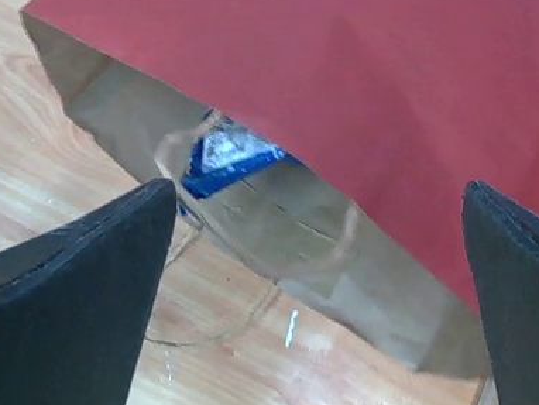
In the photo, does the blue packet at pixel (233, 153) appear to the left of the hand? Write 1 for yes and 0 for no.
1
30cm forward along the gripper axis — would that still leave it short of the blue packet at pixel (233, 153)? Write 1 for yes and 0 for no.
0
